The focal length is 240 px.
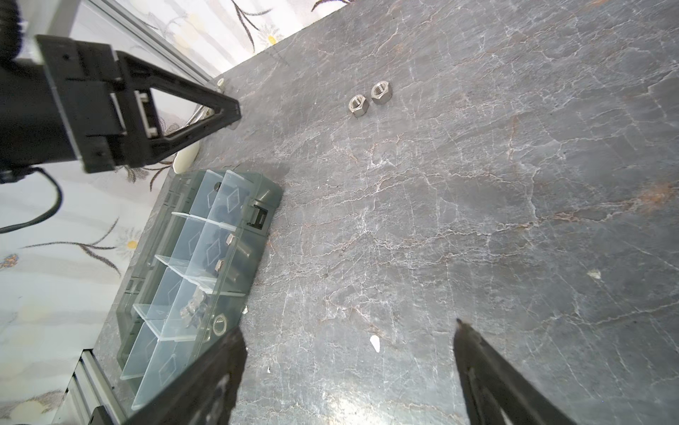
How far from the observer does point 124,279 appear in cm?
58.1

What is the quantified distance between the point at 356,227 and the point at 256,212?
140mm

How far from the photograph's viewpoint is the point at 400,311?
8.29 inches

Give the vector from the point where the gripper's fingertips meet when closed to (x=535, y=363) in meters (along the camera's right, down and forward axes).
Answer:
(0.122, 0.046, 0.061)

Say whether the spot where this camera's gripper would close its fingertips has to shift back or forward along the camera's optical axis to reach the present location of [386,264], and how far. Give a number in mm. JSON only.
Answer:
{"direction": "forward", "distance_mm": 137}

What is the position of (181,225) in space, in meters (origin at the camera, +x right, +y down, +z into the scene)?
(-0.286, 0.036, 0.413)

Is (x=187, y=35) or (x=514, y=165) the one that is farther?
(x=187, y=35)

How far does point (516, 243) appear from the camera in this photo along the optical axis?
18.2cm

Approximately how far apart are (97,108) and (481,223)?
26.8 cm

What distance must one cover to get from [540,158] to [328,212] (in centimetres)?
20.8

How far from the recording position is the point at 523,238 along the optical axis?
0.180 metres

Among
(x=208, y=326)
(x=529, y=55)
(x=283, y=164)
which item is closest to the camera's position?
(x=529, y=55)

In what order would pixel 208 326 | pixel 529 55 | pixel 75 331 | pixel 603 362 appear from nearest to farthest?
pixel 603 362, pixel 529 55, pixel 208 326, pixel 75 331

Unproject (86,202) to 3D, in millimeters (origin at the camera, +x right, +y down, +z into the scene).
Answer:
(-617, -2, 565)

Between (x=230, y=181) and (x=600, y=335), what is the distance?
15.57 inches

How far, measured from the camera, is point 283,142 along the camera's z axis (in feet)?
1.294

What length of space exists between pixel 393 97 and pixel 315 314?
0.253 meters

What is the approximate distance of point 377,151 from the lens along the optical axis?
283mm

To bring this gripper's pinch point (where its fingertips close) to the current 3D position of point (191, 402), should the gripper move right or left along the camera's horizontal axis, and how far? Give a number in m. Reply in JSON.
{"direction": "left", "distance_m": 0.045}

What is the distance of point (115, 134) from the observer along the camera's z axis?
0.469ft

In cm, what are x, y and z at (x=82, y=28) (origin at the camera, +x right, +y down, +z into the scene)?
(-60.9, -37.5, 55.1)

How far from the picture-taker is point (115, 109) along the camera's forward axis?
0.141 meters

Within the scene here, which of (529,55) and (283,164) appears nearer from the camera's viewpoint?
(529,55)

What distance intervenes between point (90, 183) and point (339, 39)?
0.656 metres

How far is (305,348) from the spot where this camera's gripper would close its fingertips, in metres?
0.185

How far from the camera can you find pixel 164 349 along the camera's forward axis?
300 millimetres
